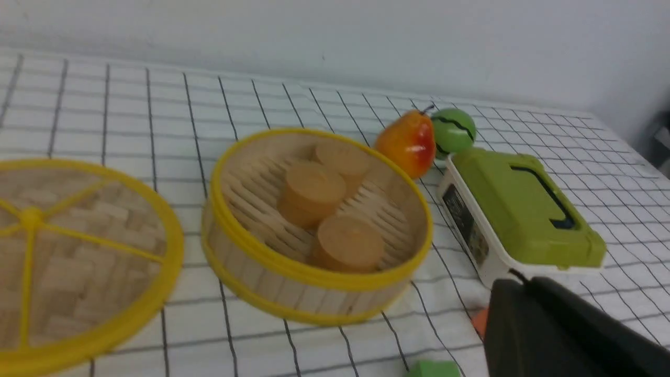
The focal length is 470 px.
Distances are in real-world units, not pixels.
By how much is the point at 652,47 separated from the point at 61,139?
1.108 m

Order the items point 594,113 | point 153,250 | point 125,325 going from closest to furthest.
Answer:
point 125,325, point 153,250, point 594,113

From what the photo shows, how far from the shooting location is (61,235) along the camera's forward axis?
0.355 m

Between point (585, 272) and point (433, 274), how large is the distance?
0.522ft

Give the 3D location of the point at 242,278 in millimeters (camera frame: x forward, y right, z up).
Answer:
(396, -80, -70)

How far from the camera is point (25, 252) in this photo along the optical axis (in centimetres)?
33.5

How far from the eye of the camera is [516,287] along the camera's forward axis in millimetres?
108

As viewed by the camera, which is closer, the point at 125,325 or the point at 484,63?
the point at 125,325

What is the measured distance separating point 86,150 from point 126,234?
149mm

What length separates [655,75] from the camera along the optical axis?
1.065 m

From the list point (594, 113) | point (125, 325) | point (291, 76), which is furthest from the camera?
point (594, 113)

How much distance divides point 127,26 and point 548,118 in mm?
798

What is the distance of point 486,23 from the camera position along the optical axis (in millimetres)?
821

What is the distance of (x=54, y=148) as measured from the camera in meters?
0.469

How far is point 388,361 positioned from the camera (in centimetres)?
40.9

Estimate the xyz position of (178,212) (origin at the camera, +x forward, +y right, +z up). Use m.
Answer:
(0.459, -0.154, -0.017)

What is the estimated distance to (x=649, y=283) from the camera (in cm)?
62.6

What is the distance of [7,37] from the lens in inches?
23.18

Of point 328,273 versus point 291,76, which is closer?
point 328,273

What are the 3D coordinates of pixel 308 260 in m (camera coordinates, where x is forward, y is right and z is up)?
(0.406, -0.025, -0.057)

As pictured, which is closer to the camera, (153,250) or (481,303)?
(153,250)

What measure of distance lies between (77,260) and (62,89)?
11.21 inches

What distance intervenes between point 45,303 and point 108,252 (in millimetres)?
57
